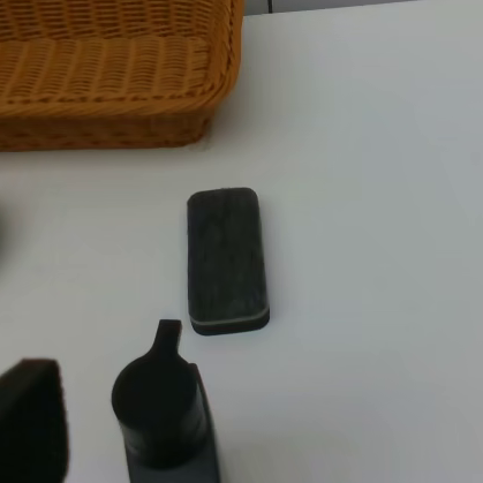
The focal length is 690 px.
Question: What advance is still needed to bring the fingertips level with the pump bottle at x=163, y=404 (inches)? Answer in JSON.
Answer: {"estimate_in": 4.2}

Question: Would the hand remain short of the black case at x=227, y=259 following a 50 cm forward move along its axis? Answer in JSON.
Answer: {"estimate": false}

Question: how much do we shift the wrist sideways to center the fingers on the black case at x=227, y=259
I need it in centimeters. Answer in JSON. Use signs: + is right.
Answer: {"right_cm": -4.1}

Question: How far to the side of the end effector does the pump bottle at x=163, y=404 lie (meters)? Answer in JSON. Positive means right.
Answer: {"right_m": -0.049}

